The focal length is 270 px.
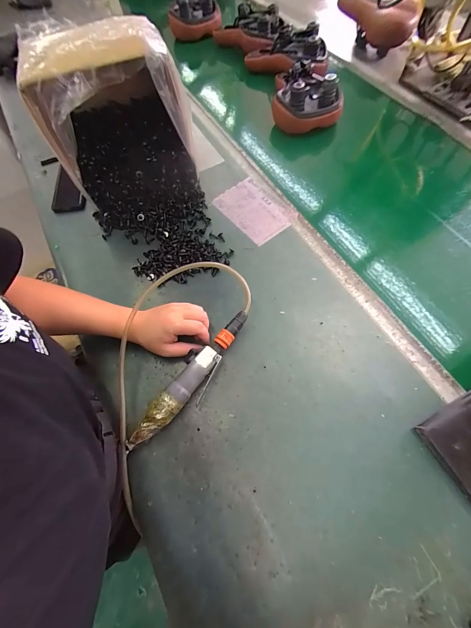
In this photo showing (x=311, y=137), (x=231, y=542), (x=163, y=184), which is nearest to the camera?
(x=231, y=542)

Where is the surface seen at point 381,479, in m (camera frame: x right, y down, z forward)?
(0.215, 0.244, 0.402)

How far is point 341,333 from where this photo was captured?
19.80 inches

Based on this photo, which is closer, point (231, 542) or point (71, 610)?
point (71, 610)

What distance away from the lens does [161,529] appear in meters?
0.385

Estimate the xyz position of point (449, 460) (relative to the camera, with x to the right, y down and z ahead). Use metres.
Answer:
(0.315, 0.216, 0.401)

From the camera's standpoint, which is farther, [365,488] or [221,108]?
[221,108]

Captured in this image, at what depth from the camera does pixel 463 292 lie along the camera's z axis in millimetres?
541

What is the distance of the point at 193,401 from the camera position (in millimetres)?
461

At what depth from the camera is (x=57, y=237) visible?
25.08 inches

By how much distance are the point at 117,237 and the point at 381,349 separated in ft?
1.967

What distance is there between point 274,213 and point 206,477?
1.805 feet

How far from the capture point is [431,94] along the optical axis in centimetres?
78.3

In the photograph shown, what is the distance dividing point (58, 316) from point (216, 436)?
31.8 cm

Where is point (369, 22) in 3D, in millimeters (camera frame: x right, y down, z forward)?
(419, -910, 850)

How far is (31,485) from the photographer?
0.188m

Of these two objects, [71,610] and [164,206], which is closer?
[71,610]

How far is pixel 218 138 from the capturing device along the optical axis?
77.7 centimetres

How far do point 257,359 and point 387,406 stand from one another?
0.225m

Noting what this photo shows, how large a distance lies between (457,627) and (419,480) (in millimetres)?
155

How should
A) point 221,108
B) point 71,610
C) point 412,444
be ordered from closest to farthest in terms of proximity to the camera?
point 71,610, point 412,444, point 221,108

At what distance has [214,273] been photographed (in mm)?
565

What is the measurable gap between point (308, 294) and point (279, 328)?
9.4cm
